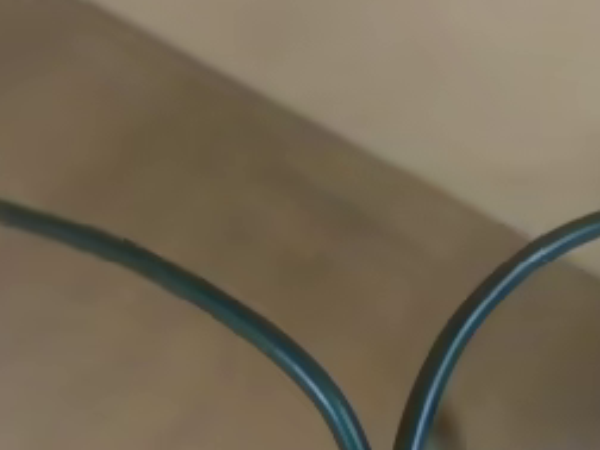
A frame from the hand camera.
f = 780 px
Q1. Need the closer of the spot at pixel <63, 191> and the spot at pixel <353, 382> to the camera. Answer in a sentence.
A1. Out of the spot at pixel <63, 191> and the spot at pixel <353, 382>, closest to the camera is the spot at pixel <353, 382>.

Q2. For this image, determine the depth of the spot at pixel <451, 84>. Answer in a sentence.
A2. From the lens, the spot at pixel <451, 84> is about 31.6 centimeters away.

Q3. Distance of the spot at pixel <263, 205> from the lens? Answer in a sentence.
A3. The estimated depth of the spot at pixel <263, 205> from the camera is 38.1 centimeters.

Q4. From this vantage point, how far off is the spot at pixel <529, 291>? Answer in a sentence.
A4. In this image, the depth of the spot at pixel <529, 291> is roughly 34.7 centimeters.

